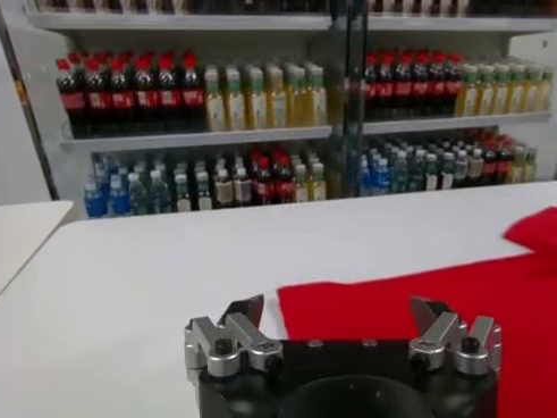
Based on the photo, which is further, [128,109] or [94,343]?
[128,109]

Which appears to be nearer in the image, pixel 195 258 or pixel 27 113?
pixel 195 258

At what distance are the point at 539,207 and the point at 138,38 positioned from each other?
1.410 m

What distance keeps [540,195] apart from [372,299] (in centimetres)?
41.3

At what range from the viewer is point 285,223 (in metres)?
0.524

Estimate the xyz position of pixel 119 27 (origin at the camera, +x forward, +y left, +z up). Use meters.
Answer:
(1.150, 0.465, 0.532)

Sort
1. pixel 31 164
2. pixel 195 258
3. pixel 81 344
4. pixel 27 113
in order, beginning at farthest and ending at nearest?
pixel 31 164 → pixel 27 113 → pixel 195 258 → pixel 81 344

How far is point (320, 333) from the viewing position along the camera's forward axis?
332mm

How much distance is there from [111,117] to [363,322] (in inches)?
46.23

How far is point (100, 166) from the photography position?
1.452 meters

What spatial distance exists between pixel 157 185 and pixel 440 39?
1348 millimetres

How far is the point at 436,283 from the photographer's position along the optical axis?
0.387 meters

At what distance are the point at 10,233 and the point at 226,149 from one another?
1.083 metres

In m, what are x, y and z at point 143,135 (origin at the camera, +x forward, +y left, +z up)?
(1.263, 0.436, 0.237)

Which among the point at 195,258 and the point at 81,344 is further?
the point at 195,258

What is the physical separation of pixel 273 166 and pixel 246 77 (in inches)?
12.91

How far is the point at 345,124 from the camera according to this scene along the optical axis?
1.278m

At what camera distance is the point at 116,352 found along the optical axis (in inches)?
12.80

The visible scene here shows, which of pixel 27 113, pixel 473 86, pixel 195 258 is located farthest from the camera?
pixel 473 86

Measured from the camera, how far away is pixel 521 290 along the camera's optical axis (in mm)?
369

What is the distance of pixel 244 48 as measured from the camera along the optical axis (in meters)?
1.501

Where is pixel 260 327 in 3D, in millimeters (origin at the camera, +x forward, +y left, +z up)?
(344, 16, -109)

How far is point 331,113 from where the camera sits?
1.344 m
